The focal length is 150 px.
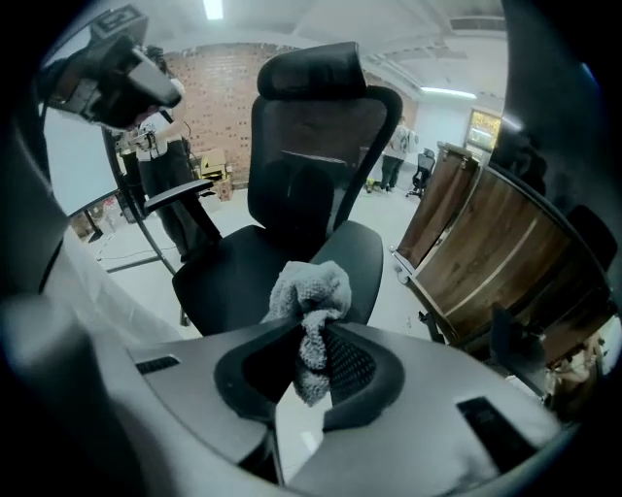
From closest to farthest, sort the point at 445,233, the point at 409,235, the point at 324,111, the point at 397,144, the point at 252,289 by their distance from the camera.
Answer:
the point at 324,111
the point at 252,289
the point at 445,233
the point at 409,235
the point at 397,144

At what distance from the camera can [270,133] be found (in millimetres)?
405

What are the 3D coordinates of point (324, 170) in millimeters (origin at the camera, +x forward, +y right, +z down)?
(401, 36, -223)

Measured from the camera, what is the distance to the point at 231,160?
1.97m

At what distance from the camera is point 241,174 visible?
216.3cm

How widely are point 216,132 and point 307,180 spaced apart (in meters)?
2.38

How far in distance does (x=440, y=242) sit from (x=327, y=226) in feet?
2.54

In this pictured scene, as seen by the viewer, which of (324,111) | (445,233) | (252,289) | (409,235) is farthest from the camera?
(409,235)

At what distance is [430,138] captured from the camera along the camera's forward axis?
1926 mm

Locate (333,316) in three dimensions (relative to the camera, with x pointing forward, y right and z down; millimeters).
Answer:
(100, 16, 51)

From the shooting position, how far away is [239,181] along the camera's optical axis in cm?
220.7

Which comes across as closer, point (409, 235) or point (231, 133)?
point (409, 235)

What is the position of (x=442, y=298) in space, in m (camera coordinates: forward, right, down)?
(0.738, 0.852, 0.340)

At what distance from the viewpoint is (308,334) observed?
9.4 centimetres

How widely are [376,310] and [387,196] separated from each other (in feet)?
7.44

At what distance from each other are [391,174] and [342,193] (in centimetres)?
283.6

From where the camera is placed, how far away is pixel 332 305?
104 mm

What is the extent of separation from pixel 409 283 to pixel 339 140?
1231 mm

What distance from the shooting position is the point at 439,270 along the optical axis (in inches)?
29.40

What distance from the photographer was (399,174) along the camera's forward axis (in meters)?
2.66

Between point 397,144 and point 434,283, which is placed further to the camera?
point 397,144

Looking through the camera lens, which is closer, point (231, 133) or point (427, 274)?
point (427, 274)

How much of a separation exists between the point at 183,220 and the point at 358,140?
1244 millimetres
